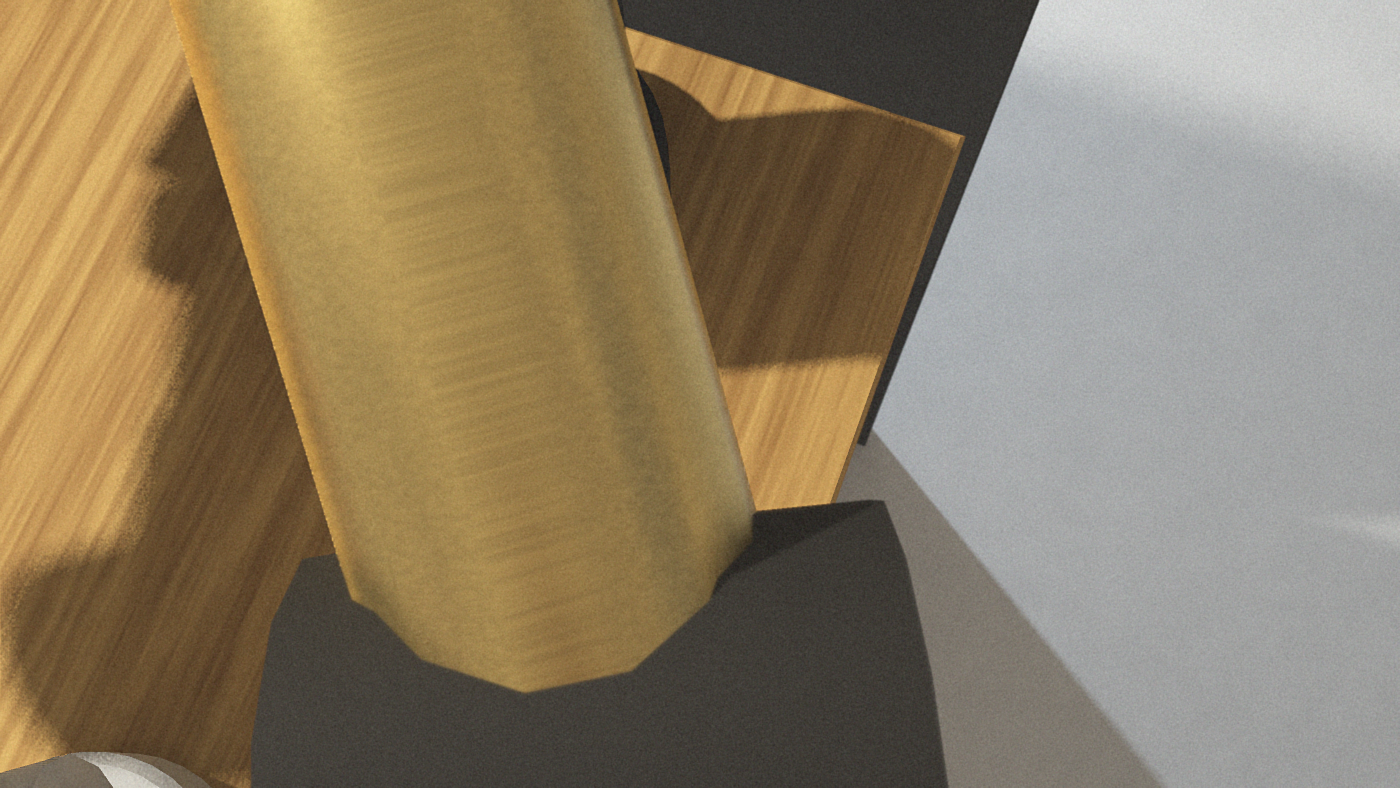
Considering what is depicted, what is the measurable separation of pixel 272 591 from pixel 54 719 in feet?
0.304

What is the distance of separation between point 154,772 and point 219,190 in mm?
241

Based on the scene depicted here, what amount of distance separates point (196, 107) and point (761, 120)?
9.63 inches

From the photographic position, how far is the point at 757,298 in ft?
1.795

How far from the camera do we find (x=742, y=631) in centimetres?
22.3

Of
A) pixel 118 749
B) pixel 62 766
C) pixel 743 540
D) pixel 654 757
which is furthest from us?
pixel 118 749

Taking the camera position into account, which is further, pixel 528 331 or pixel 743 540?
pixel 743 540

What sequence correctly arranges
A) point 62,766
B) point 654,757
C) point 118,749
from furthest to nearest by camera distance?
1. point 118,749
2. point 62,766
3. point 654,757

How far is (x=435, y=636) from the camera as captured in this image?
0.222m

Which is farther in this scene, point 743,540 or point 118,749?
point 118,749

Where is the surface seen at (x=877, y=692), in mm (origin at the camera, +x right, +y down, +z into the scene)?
(29, 48, 215)

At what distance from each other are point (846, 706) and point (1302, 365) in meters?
1.218

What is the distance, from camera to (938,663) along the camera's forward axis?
1.222 m

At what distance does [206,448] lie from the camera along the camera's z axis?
0.535 metres

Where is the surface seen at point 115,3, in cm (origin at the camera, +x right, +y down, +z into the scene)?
(-26.0, -17.4, 59.3)

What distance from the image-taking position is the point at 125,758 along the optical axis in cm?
47.0

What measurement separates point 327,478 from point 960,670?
1061 millimetres

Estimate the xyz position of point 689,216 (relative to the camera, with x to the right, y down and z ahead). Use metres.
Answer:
(-0.004, -0.074, 0.558)

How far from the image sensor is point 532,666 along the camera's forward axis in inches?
8.58

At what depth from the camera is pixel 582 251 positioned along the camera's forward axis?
0.721 ft

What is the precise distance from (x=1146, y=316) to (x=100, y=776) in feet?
3.649

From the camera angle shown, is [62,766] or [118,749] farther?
[118,749]

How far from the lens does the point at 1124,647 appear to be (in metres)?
1.222
